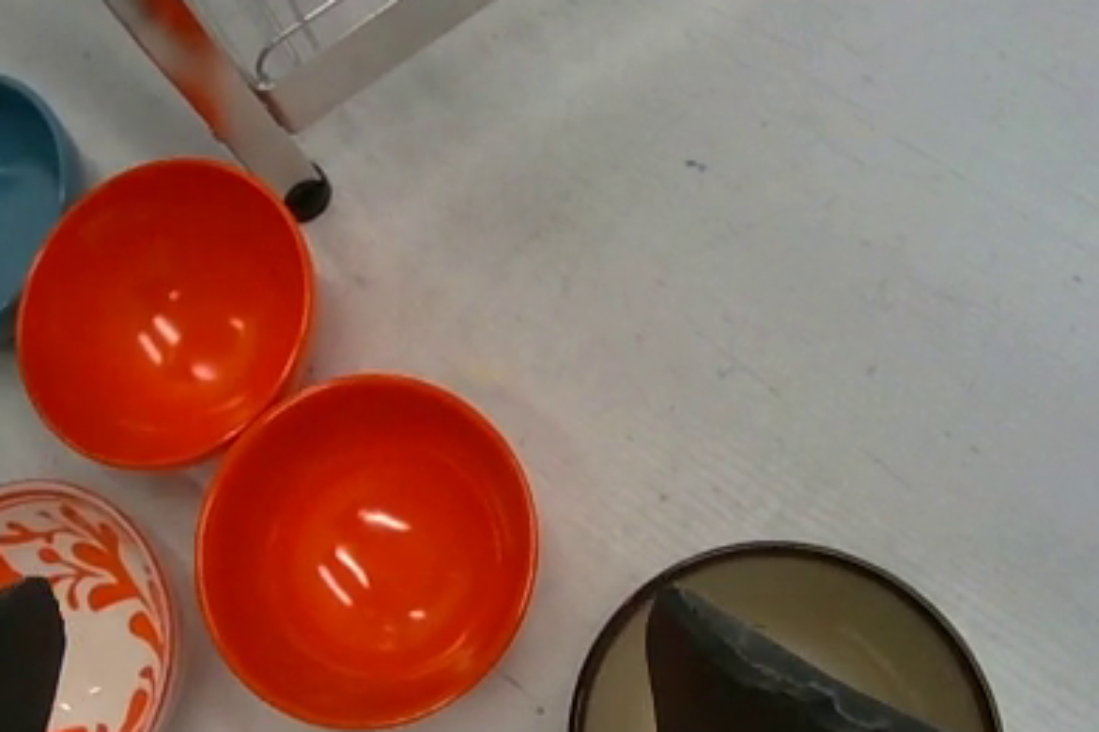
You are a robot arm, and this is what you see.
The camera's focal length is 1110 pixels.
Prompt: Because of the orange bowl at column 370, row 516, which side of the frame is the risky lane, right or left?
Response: Left.

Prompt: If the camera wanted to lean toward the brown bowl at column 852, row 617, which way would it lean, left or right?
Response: Right.

